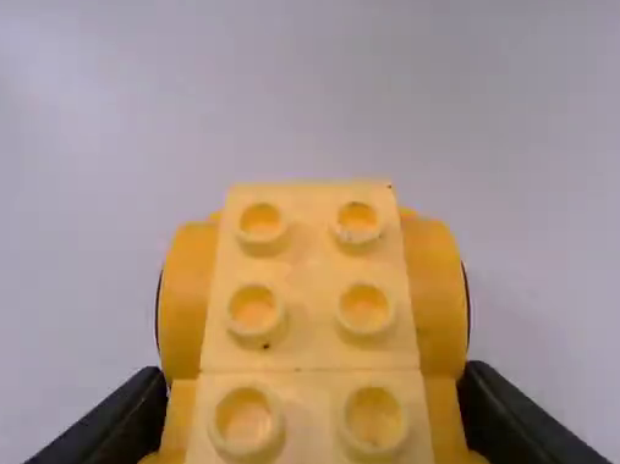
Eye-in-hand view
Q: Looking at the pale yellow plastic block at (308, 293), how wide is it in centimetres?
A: 3.0 cm.
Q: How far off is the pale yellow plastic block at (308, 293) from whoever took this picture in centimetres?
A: 7.3 cm.
